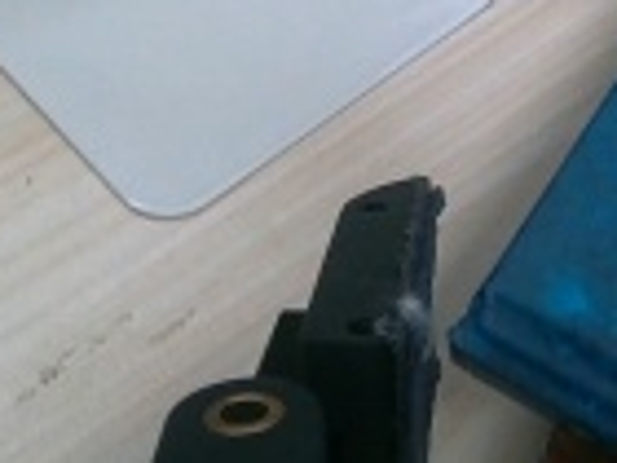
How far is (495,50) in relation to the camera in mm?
191

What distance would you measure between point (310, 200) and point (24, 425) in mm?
59

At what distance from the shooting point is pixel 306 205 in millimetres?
176

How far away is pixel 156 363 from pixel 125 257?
0.067ft

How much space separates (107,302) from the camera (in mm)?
168

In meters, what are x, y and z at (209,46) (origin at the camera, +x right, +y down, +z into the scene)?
(-0.019, -0.036, 0.192)

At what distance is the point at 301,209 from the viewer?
0.574 feet

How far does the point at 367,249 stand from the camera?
8.9cm

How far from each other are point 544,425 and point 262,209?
6.2cm

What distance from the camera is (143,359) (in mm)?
163

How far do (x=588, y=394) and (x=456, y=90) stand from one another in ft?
0.285

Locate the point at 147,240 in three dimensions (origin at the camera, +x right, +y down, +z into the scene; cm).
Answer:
(-2.7, 0.1, 17.3)

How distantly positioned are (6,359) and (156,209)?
0.034 m

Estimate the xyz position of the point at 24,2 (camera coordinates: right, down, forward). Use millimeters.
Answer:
(-55, -45, 198)

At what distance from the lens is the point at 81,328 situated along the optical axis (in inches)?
6.53

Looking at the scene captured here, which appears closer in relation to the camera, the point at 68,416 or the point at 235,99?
the point at 68,416

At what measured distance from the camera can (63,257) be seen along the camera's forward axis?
0.172m

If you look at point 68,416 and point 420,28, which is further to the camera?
point 420,28

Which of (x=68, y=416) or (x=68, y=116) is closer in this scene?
(x=68, y=416)

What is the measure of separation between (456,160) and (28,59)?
0.083 metres

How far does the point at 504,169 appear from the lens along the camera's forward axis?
0.585ft
